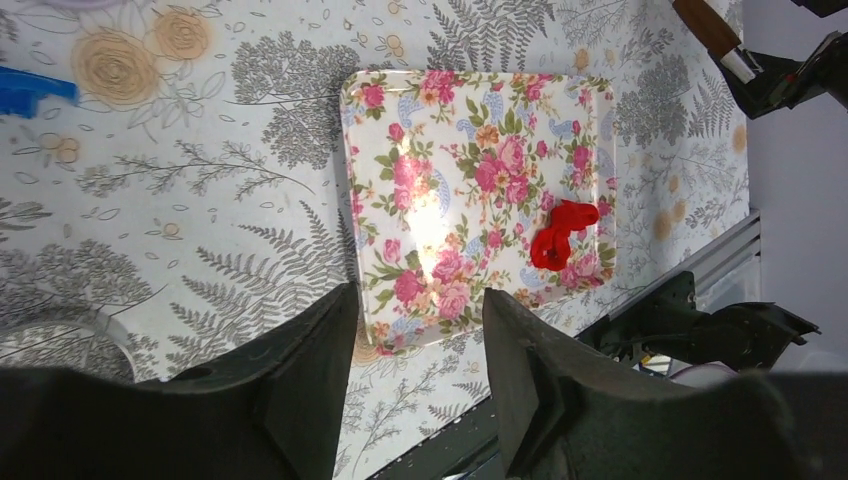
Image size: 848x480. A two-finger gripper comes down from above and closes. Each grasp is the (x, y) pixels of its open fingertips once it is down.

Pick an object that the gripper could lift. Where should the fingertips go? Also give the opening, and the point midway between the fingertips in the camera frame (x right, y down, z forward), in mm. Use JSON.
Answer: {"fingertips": [[556, 190], [557, 275]], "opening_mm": 86, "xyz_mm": [132, -11, 432]}

